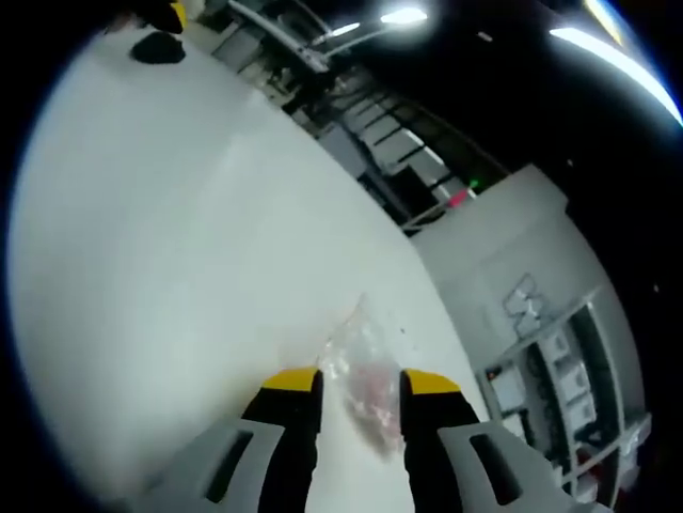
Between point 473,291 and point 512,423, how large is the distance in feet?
3.95

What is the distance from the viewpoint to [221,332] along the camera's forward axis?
93 mm

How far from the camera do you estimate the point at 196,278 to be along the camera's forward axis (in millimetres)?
95

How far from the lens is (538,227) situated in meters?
1.57

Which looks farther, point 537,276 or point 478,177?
point 478,177

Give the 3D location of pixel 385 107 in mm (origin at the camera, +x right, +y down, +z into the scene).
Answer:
(572, -2858, 3301)

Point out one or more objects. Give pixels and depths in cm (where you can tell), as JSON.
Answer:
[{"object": "clear resealable bag", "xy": [361, 369]}, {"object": "white table", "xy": [181, 235], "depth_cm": 9.7}]

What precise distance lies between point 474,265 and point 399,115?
2858 millimetres

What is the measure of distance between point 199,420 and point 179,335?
0.124 ft

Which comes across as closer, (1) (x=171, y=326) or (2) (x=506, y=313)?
(1) (x=171, y=326)

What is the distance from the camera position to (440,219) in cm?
210.2

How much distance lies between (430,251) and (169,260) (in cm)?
216.9

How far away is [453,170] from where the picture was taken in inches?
99.38

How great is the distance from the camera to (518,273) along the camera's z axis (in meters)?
1.62

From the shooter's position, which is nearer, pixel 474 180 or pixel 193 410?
pixel 193 410

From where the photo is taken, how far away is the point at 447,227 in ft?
6.71

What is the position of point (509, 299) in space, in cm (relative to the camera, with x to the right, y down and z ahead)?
(136.2, 29.9, 161.3)

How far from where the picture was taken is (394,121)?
316.4 cm
